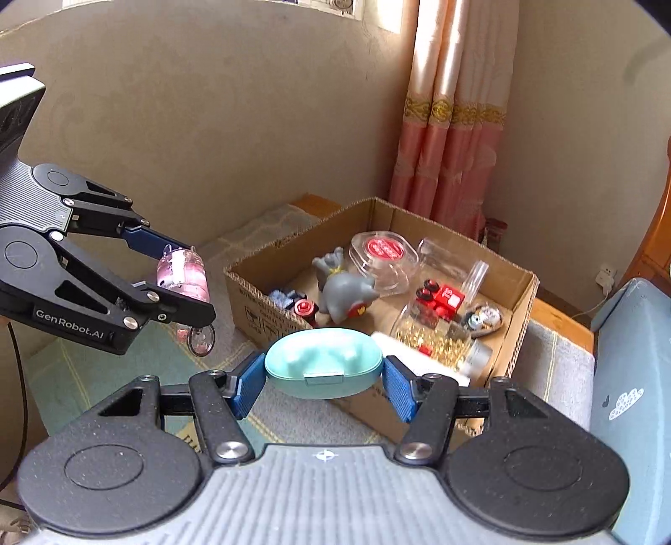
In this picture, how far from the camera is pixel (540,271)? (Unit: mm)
1175 mm
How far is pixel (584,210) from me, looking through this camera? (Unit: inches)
36.0 in
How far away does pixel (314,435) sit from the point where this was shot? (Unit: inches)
9.6 in
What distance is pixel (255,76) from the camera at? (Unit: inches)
14.0 in
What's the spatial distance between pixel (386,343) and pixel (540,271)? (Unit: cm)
133.9 cm
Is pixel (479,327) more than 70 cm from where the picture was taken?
nope
